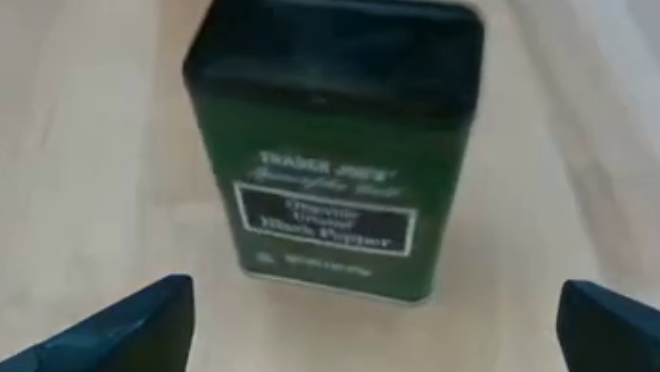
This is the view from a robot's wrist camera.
Report the point-to-point distance between the small dark green rectangular tin at column 332, row 140 and the spot at pixel column 319, row 261. I need it in metres.
approx. 0.048 meters
How far is the spot at pixel column 17, row 63 from the spot at pixel column 611, row 355, in metres?
approx. 0.232 meters
Depth estimate for the small dark green rectangular tin at column 332, row 140, please. I need it in metres.
approx. 0.122 meters
Which is nearer to the camera, would you say: the spot at pixel column 623, row 87 or the spot at pixel column 611, row 355?
the spot at pixel column 611, row 355
